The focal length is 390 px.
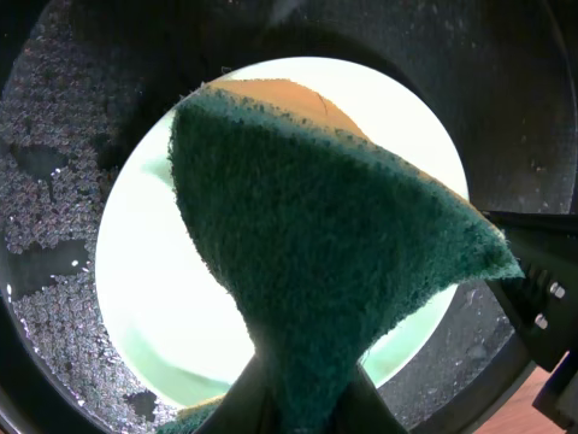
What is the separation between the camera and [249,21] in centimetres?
16.8

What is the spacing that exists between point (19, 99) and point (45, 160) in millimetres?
24

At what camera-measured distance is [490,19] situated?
7.98 inches

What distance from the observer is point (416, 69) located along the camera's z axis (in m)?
0.198

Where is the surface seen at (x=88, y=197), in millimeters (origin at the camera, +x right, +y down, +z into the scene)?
(-85, -8, 169)

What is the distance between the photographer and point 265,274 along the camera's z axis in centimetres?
7.0

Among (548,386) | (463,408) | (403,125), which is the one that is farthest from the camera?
(463,408)

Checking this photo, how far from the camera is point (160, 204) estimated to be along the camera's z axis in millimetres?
178

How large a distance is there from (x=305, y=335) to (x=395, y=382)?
219mm

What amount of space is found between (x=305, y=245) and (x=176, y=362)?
0.538 feet

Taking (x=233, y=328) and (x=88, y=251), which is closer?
(x=88, y=251)

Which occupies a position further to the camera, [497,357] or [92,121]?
[497,357]

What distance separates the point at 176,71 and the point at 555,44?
213 mm

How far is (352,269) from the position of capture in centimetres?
6.7

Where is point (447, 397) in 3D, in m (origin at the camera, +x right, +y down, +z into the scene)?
(0.114, 0.130, 0.276)

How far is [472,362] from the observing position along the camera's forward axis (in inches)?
10.81

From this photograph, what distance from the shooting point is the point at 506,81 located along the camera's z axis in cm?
21.7

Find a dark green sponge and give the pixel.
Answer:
(324,229)
